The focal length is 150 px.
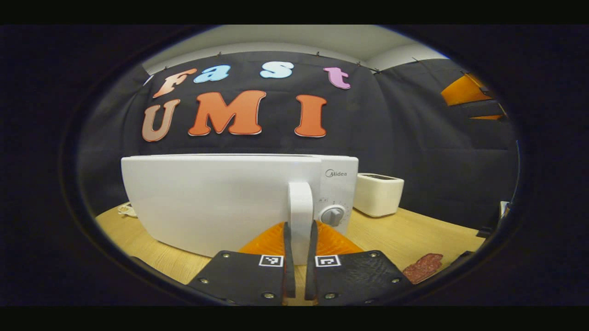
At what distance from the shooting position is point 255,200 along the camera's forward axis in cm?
14.2

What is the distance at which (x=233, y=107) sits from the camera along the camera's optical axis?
24.51 inches

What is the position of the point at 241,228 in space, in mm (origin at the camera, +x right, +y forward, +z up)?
(-60, 145, -77)

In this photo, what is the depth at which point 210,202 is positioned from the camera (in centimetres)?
13.7

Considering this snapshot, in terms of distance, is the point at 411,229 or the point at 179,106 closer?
the point at 411,229

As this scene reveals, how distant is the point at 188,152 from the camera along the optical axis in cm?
60.2

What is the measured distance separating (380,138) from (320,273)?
0.760m

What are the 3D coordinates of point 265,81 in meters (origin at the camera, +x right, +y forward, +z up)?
(-0.157, 0.645, 0.526)

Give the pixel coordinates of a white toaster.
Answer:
(379, 192)

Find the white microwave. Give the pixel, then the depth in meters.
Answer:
(221, 202), 0.138 meters

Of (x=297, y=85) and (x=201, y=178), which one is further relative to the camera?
(x=297, y=85)

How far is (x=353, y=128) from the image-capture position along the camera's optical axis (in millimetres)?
679

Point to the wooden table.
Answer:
(428, 232)

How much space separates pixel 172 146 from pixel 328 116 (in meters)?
0.839

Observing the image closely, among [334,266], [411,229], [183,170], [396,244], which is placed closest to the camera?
[334,266]

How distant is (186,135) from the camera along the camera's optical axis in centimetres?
58.4

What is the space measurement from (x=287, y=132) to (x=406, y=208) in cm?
77.8

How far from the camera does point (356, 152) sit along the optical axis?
64.5 cm

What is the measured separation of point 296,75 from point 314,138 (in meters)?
0.436

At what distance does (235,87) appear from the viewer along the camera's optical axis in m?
0.610
